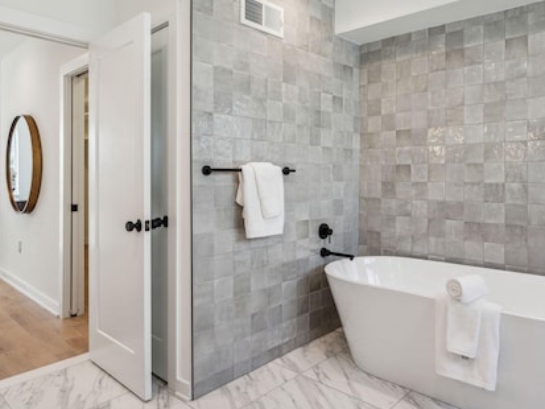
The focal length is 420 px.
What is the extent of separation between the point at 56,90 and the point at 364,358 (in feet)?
10.8

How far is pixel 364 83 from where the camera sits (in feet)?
10.8

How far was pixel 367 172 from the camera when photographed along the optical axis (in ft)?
10.8

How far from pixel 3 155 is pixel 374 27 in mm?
4316

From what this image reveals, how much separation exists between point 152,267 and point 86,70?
5.66 feet

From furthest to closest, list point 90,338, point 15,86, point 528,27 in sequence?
point 15,86 > point 90,338 > point 528,27

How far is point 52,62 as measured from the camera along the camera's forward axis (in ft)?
12.6

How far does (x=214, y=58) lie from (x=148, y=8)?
0.56 m

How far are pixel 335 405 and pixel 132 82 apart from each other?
2.01 m

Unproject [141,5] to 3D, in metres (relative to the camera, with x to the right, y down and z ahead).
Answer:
(-0.78, -1.20, 2.59)

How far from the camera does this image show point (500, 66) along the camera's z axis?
8.25 feet

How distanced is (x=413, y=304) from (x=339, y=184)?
1.23 m

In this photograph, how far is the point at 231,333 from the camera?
257 centimetres

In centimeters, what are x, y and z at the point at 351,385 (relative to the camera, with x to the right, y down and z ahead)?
(46, 102, 243)

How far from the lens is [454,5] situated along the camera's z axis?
2441mm

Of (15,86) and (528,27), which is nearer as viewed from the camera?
(528,27)

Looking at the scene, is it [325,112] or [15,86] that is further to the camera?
[15,86]

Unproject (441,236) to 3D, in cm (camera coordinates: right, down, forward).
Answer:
(119, 23, 286)

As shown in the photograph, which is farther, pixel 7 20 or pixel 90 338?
pixel 90 338

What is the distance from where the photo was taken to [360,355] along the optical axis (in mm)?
2551

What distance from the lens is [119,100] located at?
245 cm

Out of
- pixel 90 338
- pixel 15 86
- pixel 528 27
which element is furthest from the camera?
pixel 15 86

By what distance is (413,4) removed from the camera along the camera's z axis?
2.59 m
